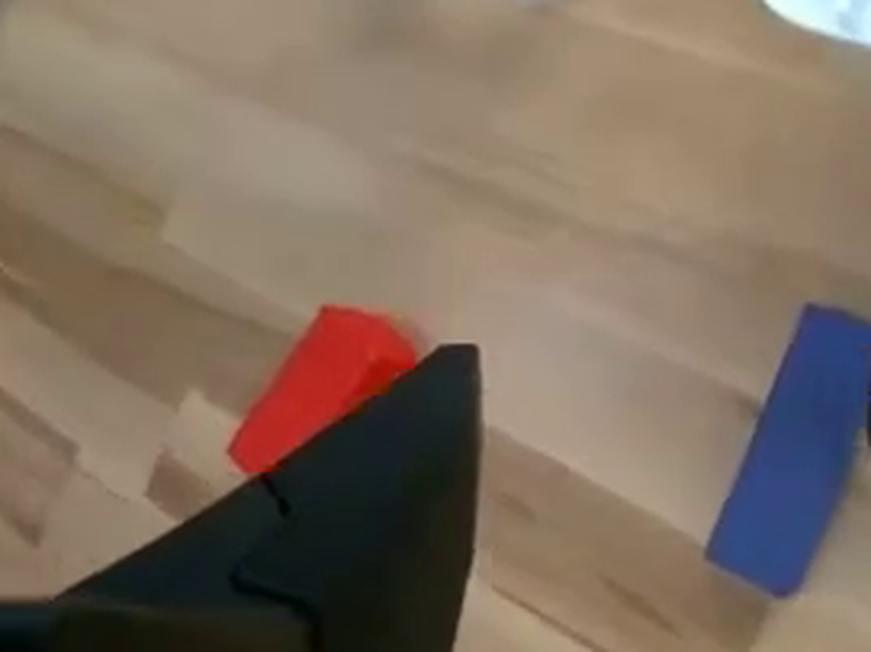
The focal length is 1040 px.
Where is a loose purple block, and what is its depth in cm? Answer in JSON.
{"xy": [792, 441], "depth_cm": 27.7}
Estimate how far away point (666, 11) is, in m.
0.339
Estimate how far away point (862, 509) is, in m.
0.279
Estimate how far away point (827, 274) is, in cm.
29.8
